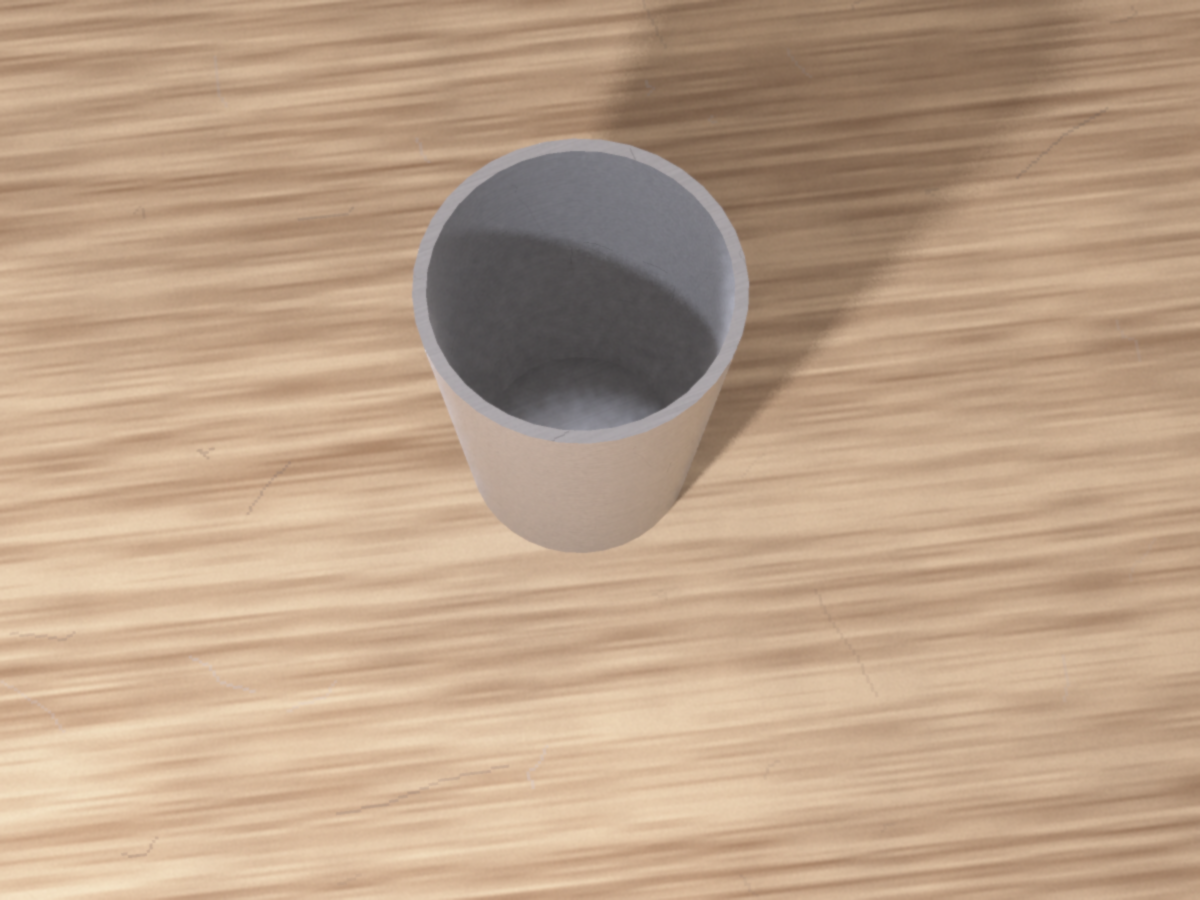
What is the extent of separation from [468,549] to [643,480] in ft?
0.209

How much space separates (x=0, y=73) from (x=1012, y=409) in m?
0.257

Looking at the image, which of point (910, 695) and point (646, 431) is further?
point (910, 695)

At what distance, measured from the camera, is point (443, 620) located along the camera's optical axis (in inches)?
42.26

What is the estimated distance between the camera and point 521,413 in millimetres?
1090

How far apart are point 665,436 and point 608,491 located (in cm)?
3.1

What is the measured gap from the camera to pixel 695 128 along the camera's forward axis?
1124 millimetres

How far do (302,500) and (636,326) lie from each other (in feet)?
0.288

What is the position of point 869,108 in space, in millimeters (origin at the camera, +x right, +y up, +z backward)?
(65, 82, -1126)

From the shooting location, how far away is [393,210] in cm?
111.5

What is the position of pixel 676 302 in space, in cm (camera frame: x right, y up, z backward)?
(1.7, 3.3, -105.5)

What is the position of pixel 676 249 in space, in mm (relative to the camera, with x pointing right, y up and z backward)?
(17, 45, -1039)

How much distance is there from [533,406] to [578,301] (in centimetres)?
3.1

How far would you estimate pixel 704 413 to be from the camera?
1019 mm

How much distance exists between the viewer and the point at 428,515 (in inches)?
42.66

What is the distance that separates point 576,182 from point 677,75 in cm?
10.5

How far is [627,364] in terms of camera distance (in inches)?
43.02

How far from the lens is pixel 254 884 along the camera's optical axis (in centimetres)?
104.8

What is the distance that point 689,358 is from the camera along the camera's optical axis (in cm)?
106.2

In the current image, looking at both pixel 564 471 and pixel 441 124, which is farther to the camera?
pixel 441 124
